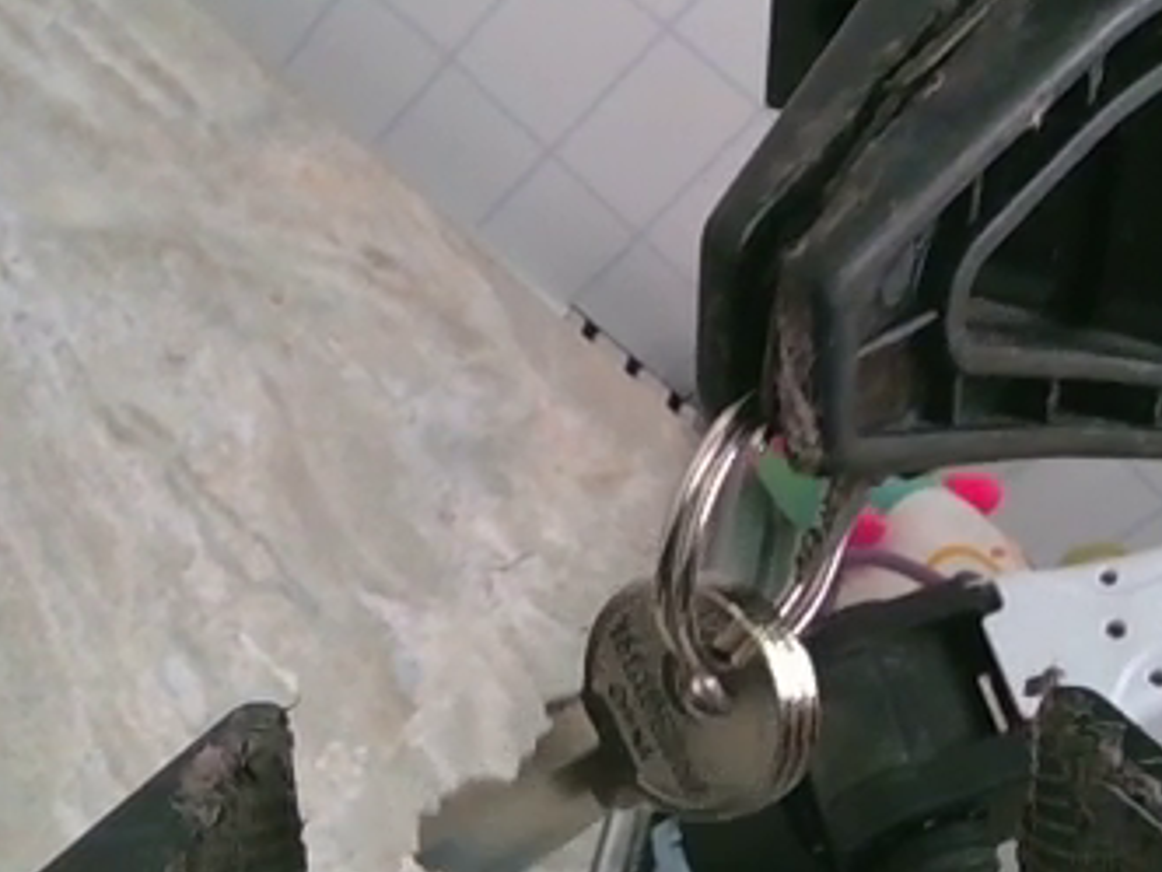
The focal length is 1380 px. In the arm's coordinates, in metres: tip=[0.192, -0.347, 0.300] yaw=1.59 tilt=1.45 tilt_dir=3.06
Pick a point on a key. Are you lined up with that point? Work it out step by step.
Key: at (621, 747)
Going straight down, the gripper lands at: (663, 770)
Gap right in the image ≈ -0.008 m
Gap up in the image ≈ -0.005 m
Image right, in the arm's axes = (cos(yaw), sin(yaw)) = (cos(1.59), sin(1.59)) = (-0.019, 1.000)
Image up, in the arm's axes = (-sin(yaw), cos(yaw)) = (-1.000, -0.019)
Move = gap right × image right + gap up × image up = -0.008 × (-0.019, 1.000) + (-0.005) × (-1.000, -0.019) = (0.005, -0.008) m
New position = tip + move = (0.192, -0.347) + (0.005, -0.008) = (0.197, -0.355) m
Distance to move = √(0.005² + (-0.008)²) = 0.009 m
Lined up (within 0.02 m)? 0.009 < 0.02, so yes
